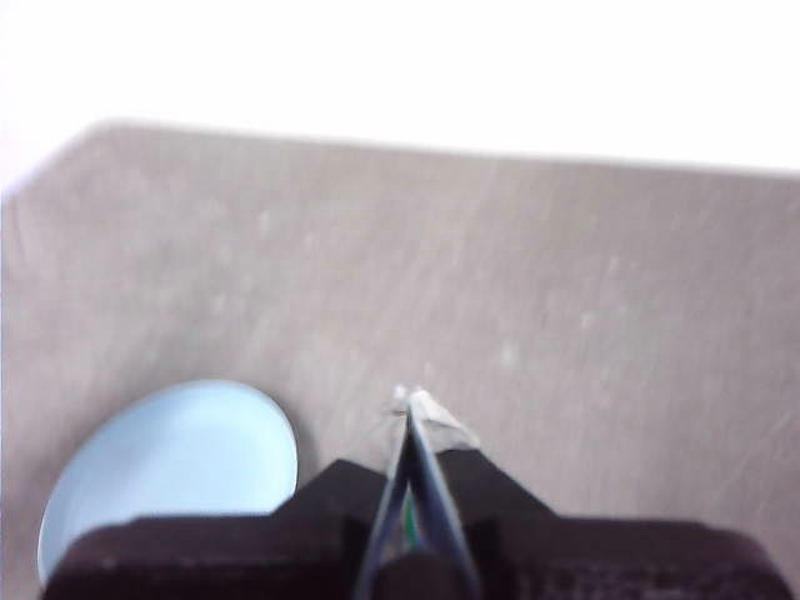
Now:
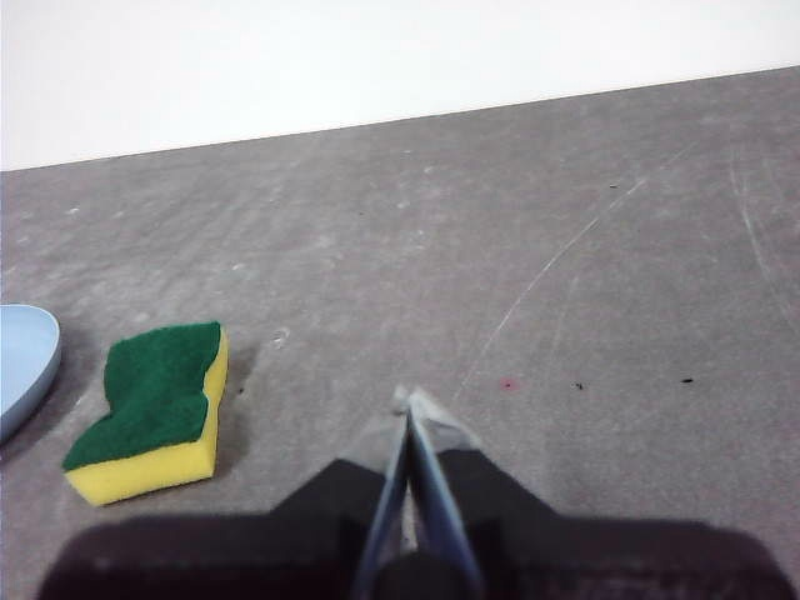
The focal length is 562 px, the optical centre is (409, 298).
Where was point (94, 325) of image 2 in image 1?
[310, 411]
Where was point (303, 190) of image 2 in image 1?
[484, 258]
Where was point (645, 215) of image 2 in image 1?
out of view
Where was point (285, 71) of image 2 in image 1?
[474, 91]
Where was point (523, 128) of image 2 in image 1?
[723, 215]
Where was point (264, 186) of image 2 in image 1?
[445, 239]
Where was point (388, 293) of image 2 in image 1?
[577, 457]
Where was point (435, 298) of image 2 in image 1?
[624, 481]
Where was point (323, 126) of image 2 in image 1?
[499, 146]
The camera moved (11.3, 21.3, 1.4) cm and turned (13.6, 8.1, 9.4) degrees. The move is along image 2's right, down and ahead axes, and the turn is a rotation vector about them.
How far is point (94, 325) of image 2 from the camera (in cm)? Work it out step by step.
In image 1: (310, 411)
Lens distortion: small
Without the rotation = (310, 411) rotated by (-13.6, -8.1, -9.4) degrees = (247, 590)
Shift in y = 590 − 325 = 265 px
Pixels from centre = 590 − 298 = 292 px
Depth = (focal length × move down − pixels from centre × move ahead) ÷ shift = (562 × 21.3 − 292 × 1.4) ÷ 265 = (11970.6 − 408.8) ÷ 265 = 11561.8 ÷ 265 = 43.6 cm
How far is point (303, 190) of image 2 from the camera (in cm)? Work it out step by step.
In image 1: (484, 258)
Lens distortion: small
Without the rotation = (484, 258) rotated by (-13.6, -8.1, -9.4) degrees = (408, 386)
Shift in y = 386 − 190 = 196 px
Pixels from centre = 386 − 298 = 88 px
Depth = (focal length × move down − pixels from centre × move ahead) ÷ shift = (562 × 21.3 − 88 × 1.4) ÷ 196 = (11970.6 − 123.2) ÷ 196 = 11847.4 ÷ 196 = 60.4 cm
